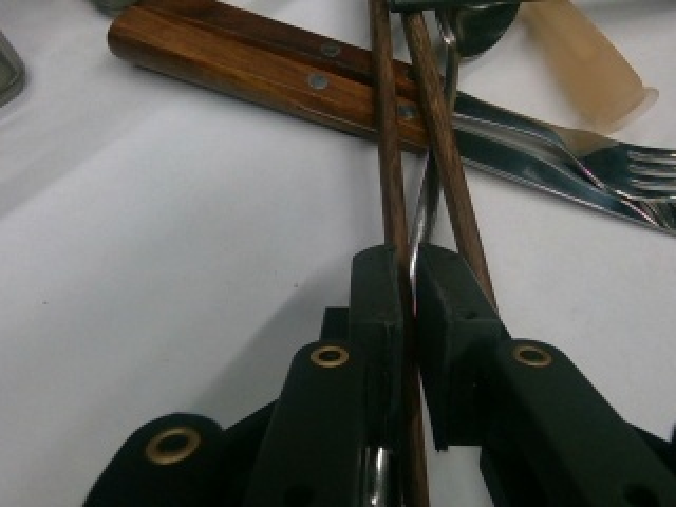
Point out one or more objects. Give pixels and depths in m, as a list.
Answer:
- brown chopstick (387, 127): 0.132 m

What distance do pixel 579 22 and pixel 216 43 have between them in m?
0.121

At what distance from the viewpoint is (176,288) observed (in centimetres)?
12.0

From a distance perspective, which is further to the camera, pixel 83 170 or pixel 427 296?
pixel 83 170

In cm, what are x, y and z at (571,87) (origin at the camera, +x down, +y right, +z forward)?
(-5.6, 7.9, 15.1)

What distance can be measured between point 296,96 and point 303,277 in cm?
5.4

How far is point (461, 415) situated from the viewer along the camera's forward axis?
0.077m

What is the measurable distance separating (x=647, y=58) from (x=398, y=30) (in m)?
0.100

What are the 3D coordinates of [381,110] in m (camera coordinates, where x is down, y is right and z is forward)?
(-0.042, 0.013, 0.133)

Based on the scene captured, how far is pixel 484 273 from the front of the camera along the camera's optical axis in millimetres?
101

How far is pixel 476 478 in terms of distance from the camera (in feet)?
0.345

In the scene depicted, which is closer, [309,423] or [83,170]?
[309,423]

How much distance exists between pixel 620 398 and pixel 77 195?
15.6cm

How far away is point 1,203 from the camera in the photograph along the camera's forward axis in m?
0.126

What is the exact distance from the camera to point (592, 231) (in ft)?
0.449

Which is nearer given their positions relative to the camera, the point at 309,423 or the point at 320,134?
the point at 309,423

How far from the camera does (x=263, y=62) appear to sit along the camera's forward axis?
137 millimetres

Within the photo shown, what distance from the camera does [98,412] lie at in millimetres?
107
